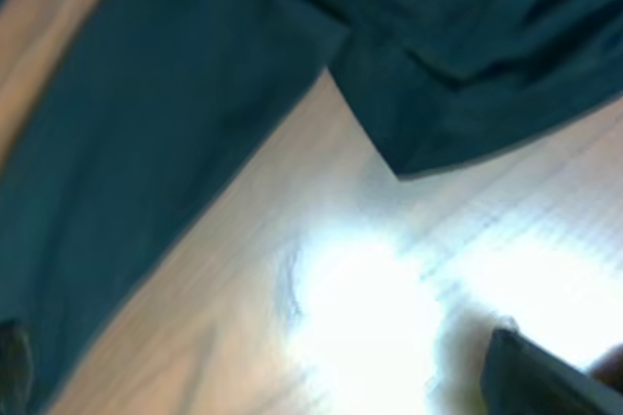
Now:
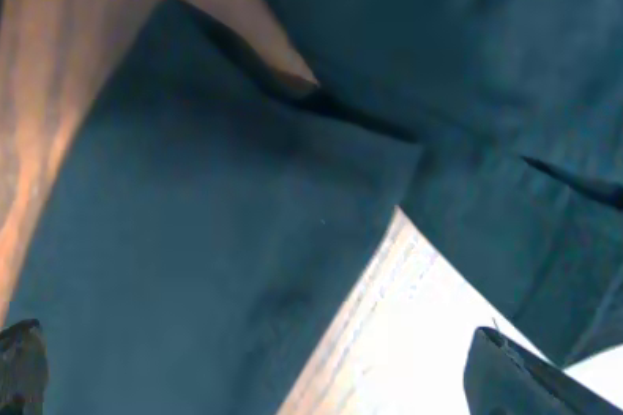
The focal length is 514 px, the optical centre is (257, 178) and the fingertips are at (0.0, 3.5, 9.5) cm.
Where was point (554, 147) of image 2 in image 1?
[424, 46]
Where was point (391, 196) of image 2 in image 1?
[323, 59]
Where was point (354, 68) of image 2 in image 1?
out of view
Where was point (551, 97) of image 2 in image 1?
[429, 16]
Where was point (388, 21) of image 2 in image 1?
out of view
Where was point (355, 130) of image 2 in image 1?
[312, 9]
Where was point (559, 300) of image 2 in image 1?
[406, 142]
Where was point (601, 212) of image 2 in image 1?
[441, 91]
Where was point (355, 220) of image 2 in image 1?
[298, 70]
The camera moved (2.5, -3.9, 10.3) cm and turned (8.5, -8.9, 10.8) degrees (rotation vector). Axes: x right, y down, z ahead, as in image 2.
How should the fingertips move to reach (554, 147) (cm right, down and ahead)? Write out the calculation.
Match in image 1: (424, 46)
Lens distortion: small
With the camera's turn undone = (424, 46) rotated by (-8.5, 8.9, -10.8) degrees = (488, 82)
Shift in x = 488 - 554 = -66 px
Pixels from centre = 488 - 257 = 231 px
Depth = (focal length × move right - pixels from centre × move ahead) / shift = (514 × 2.5 - 231 × 10.3) / (-66) = (1285 - 2379.3) / (-66) = -1094.3 / (-66) = 16.6 cm
Right of the camera = (x - centre x) × depth / focal length = (554 - 257) × 16.6 / 514 = 9.6 cm
Down from the camera = (y - centre y) × depth / focal length = (147 - 178) × 16.6 / 514 = -1.0 cm
Offset = (right, down, depth) - fingertips = (9.6, -1.0, 16.6) - (0.0, 3.5, 9.5) = (9.6, -4.5, 7.1) cm
Between the fingers? no
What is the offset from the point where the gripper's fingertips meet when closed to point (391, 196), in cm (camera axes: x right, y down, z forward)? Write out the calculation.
Match in image 1: (323, 59)
Lens distortion: small
With the camera's turn undone = (323, 59) rotated by (-8.5, 8.9, -10.8) degrees = (387, 117)
Shift in y = 117 - 196 = -79 px
Pixels from centre = 117 - 178 = -61 px
Depth = (focal length × move down - pixels from centre × move ahead) / shift = (514 × (-3.9) - (-61) × 10.3) / (-79) = (-2004.6 - (-628.3)) / (-79) = -1376.3 / (-79) = 17.4 cm
Right of the camera = (x - centre x) × depth / focal length = (391 - 257) × 17.4 / 514 = 4.5 cm
Down from the camera = (y - centre y) × depth / focal length = (196 - 178) × 17.4 / 514 = 0.6 cm
Offset = (right, down, depth) - fingertips = (4.5, 0.6, 17.4) - (0.0, 3.5, 9.5) = (4.5, -2.9, 7.9) cm
Between the fingers? no
